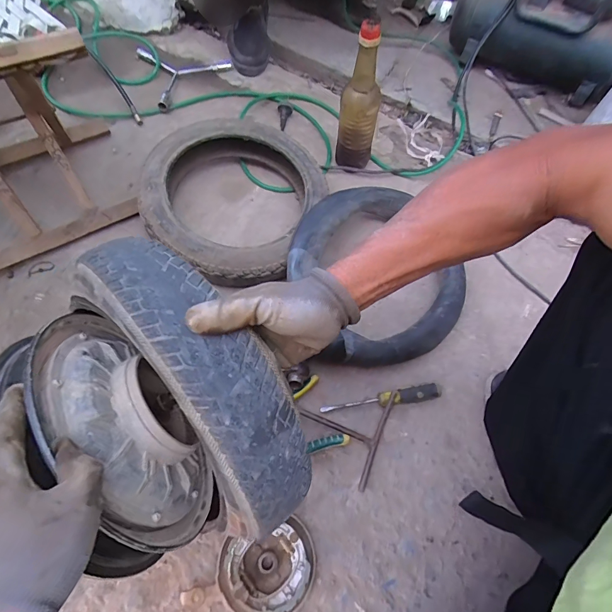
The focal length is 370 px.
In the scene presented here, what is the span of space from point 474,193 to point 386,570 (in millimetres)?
491

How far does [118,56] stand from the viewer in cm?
97.4

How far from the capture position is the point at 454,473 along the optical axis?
561 mm

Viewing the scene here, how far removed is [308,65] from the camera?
1045mm

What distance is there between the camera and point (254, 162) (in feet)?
2.575

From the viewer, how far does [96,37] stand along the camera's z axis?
969mm

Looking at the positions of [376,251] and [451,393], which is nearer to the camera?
[376,251]

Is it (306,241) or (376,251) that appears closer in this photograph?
(376,251)

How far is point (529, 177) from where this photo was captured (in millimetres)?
294

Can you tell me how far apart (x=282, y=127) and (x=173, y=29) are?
490mm

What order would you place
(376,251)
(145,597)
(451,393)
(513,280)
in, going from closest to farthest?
(376,251) → (145,597) → (451,393) → (513,280)

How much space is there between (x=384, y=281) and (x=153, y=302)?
0.632 ft

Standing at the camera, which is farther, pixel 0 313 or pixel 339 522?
pixel 0 313

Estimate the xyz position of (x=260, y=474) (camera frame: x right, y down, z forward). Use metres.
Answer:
(-0.035, 0.131, 0.285)

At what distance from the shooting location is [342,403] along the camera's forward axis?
0.589 metres

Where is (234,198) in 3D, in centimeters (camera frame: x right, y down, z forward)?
(-14.8, -22.2, 76.0)

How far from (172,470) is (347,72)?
103.9 centimetres

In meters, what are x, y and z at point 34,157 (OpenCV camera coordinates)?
(-0.560, -0.307, 0.756)

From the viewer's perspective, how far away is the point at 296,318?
29.3 centimetres

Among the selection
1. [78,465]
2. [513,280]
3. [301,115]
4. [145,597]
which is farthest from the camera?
[301,115]

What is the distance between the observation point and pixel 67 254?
67.1cm

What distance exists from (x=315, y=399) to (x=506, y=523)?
29.1cm

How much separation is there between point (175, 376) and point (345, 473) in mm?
379
